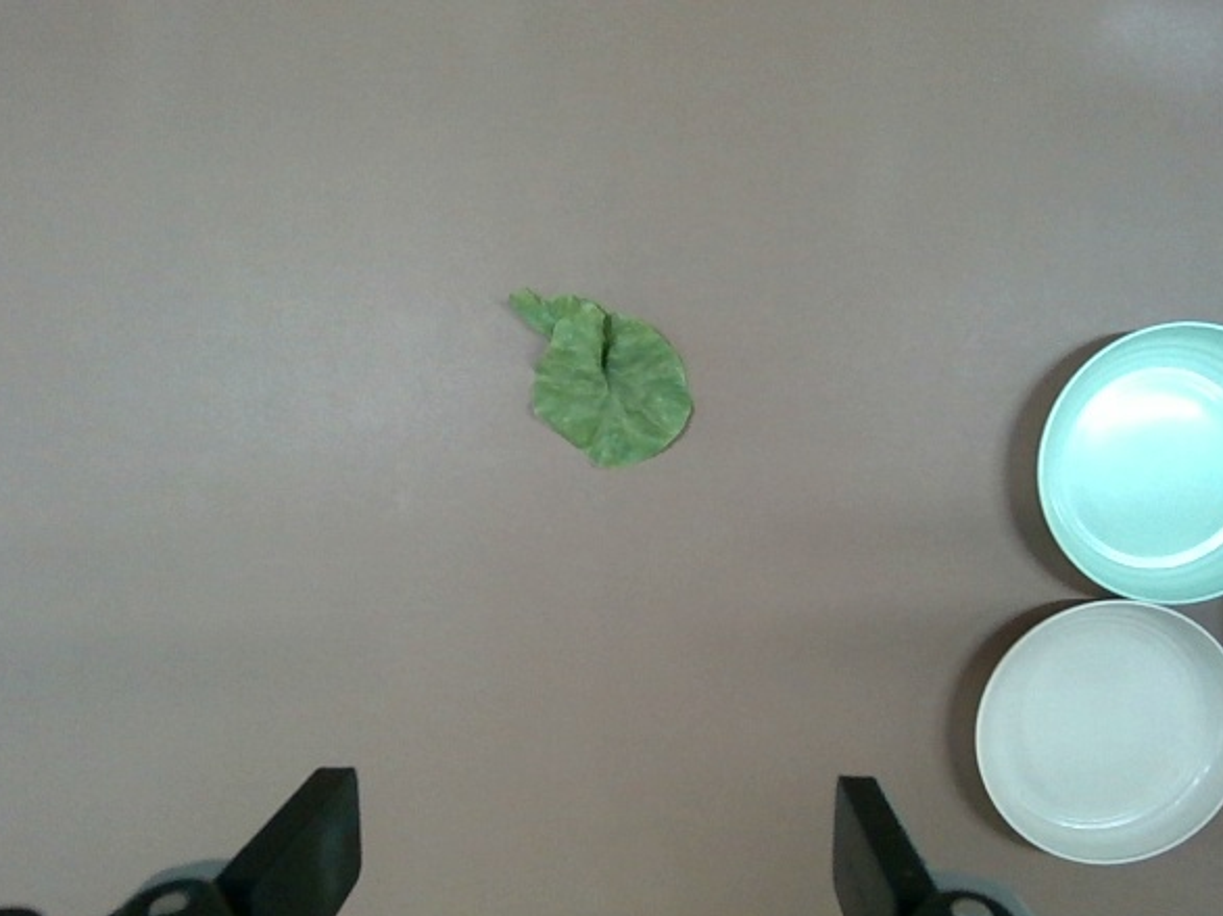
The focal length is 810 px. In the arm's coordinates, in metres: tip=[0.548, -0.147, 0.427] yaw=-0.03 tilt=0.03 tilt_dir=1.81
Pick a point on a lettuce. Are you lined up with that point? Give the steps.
Lettuce: pixel (608, 387)
Spot straight below the gripper: (641, 558)
Error right in the picture ≈ -0.021 m
Error up in the picture ≈ 0.124 m
Picture right, in the arm's axes = (cos(yaw), sin(yaw)) = (cos(-0.03), sin(-0.03)) = (1.000, -0.030)
Picture up, in the arm's axes = (-sin(yaw), cos(yaw)) = (0.030, 1.000)
Move = error right × picture right + error up × picture up = -0.021 × (1.000, -0.030) + 0.124 × (0.030, 1.000) = (-0.017, 0.125) m
New position = tip + move = (0.548, -0.147) + (-0.017, 0.125) = (0.531, -0.022) m
Length of the move = √((-0.017)² + 0.125²) = 0.126 m
Lined up (within 0.02 m)? 0.126 ≥ 0.02, so no
